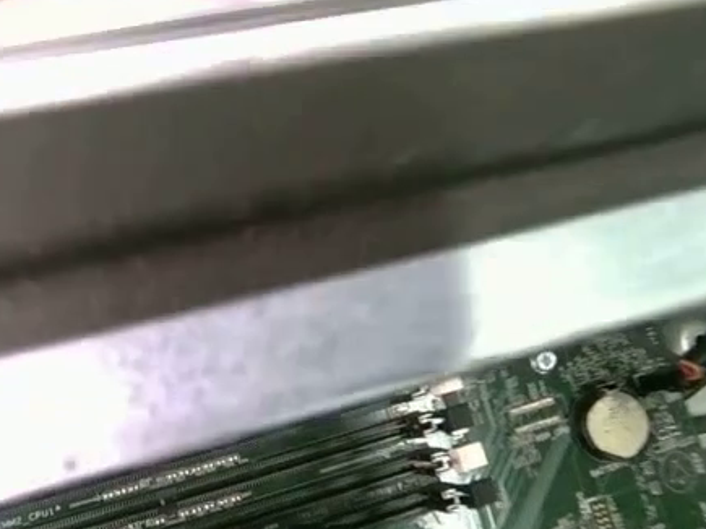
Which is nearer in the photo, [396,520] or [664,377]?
[396,520]

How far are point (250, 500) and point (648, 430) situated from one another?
0.395ft

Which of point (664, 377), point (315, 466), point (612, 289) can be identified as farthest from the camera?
point (664, 377)

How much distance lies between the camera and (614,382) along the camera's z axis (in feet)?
0.669

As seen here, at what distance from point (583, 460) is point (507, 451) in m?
0.025

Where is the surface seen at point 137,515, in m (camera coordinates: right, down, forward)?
(-0.056, 0.065, 0.159)

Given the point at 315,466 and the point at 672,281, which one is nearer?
the point at 672,281

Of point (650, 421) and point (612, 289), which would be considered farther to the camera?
point (650, 421)

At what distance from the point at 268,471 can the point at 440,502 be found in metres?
0.049

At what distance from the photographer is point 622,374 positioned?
20.9 centimetres

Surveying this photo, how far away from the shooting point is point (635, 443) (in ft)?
0.644

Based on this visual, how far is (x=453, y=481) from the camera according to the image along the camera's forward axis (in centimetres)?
17.5

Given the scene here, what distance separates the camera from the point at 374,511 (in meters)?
0.175

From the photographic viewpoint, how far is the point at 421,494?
17.9 centimetres

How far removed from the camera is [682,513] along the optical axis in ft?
0.663

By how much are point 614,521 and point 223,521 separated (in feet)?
0.381

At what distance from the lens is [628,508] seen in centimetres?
19.8

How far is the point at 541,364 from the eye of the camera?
0.199 metres

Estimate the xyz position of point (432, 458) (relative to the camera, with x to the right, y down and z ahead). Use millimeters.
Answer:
(22, 53, 178)

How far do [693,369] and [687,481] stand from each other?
40 mm

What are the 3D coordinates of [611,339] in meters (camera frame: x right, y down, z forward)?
(0.080, 0.024, 0.210)

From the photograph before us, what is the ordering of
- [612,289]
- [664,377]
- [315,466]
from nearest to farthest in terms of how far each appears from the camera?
1. [612,289]
2. [315,466]
3. [664,377]
